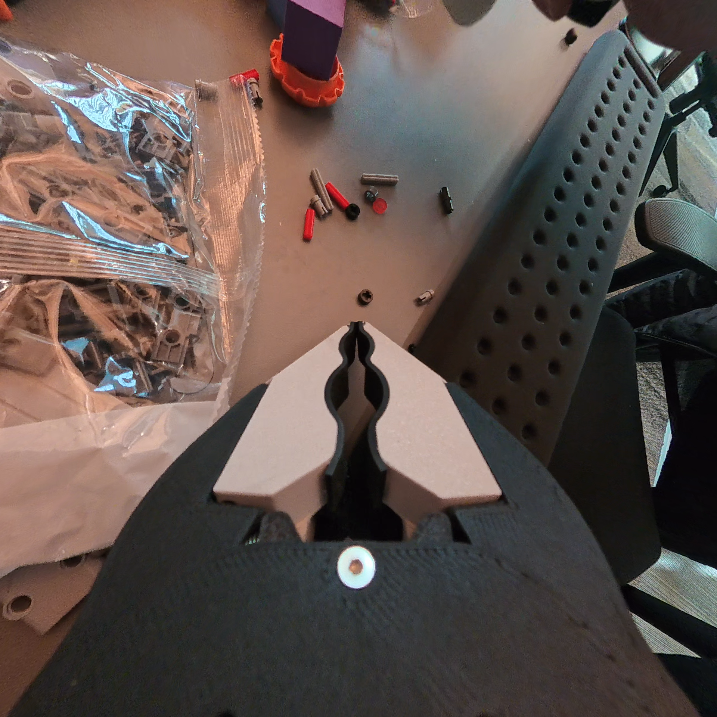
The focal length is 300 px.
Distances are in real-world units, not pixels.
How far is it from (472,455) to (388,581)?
36 millimetres

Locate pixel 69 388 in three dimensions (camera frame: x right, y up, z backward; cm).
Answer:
(-9.5, -1.0, -9.9)

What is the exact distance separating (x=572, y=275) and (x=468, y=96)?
5.91 inches

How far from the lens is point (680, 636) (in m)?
0.48

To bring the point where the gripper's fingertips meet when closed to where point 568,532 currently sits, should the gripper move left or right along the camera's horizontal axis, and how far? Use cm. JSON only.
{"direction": "right", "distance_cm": 4.0}

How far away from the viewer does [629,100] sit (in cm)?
25.6

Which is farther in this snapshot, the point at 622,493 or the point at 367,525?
the point at 622,493

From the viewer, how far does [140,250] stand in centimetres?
10.9

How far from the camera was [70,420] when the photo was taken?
0.09m

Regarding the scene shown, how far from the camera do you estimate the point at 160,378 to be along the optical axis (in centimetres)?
11.3

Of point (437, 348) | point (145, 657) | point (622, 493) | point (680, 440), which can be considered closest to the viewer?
point (145, 657)

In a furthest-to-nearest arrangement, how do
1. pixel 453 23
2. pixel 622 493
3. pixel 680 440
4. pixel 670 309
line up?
1. pixel 670 309
2. pixel 680 440
3. pixel 622 493
4. pixel 453 23

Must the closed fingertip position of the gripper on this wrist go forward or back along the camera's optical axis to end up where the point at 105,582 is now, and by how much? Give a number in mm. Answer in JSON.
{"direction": "back", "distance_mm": 101}

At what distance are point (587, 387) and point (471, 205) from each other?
0.52m

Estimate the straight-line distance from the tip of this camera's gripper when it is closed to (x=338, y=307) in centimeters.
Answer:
1.6

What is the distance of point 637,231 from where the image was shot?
420 millimetres

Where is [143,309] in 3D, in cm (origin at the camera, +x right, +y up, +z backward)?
(-8.0, 1.8, -11.2)

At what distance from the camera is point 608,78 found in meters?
0.25

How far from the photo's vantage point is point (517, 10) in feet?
0.84

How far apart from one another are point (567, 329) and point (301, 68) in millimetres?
205

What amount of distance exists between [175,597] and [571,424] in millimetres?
631

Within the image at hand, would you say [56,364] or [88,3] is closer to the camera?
[56,364]

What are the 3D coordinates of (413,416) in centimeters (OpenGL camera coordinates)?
(1.5, -1.6, -8.3)

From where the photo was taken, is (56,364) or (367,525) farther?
(367,525)

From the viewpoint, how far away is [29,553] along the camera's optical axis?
0.273 feet

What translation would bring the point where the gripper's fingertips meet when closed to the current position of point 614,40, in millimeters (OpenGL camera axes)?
(227, 267, -115)

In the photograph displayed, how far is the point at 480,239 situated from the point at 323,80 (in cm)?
12.6
